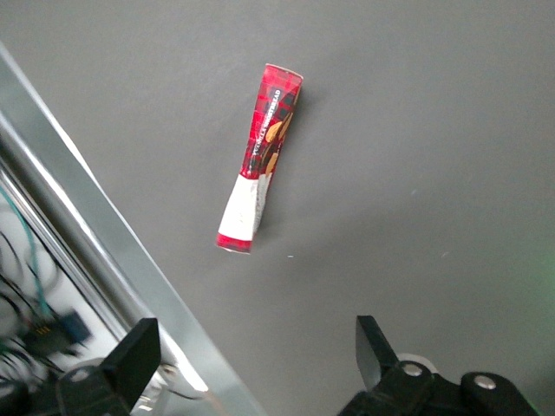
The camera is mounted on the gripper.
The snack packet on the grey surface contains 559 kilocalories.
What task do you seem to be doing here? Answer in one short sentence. I seem to be getting ready to pick up the packet lying on the grey surface.
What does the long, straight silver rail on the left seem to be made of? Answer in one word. Metal
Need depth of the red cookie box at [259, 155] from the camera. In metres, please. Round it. 0.36 meters.
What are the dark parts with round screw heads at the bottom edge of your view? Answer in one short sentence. They appear to be parts of my own gripper.
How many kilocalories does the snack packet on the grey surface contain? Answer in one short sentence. The snack packet contains 559 kilocalories.
